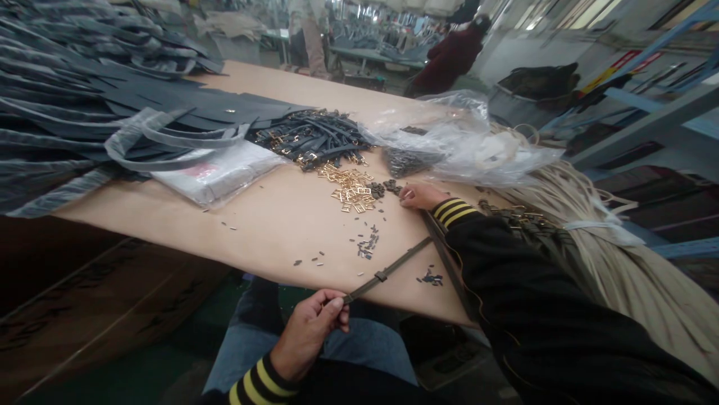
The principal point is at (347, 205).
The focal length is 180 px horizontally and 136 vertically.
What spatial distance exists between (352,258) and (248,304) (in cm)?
43.1

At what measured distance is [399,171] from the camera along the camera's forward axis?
0.466 metres

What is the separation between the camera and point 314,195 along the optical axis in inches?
15.49

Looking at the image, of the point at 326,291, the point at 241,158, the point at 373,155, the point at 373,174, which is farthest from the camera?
the point at 373,155

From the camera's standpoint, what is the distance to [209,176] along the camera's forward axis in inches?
13.06

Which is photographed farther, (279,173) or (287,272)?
(279,173)

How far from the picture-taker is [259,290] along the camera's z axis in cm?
55.8

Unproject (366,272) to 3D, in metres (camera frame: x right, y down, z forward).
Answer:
(0.031, 0.145, 0.292)

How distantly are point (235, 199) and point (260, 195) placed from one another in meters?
0.048

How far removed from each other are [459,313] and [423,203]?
0.761ft

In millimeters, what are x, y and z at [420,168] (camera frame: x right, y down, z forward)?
(200, -135, 497)

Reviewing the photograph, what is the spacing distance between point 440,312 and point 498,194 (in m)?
0.428

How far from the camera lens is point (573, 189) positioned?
38.8 centimetres

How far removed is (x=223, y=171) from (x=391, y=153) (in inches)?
15.23

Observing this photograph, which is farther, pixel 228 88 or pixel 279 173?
pixel 228 88

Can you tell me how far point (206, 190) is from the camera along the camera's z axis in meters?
0.320

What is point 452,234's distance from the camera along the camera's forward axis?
0.273 metres

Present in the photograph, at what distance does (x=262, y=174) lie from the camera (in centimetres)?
41.1

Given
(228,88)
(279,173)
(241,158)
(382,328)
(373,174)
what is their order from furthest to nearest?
(228,88), (373,174), (279,173), (241,158), (382,328)

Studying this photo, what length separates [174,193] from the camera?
13.52 inches

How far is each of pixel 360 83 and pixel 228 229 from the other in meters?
2.299

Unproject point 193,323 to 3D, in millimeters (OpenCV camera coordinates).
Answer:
(-635, 644, 731)

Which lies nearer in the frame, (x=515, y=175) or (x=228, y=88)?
(x=515, y=175)
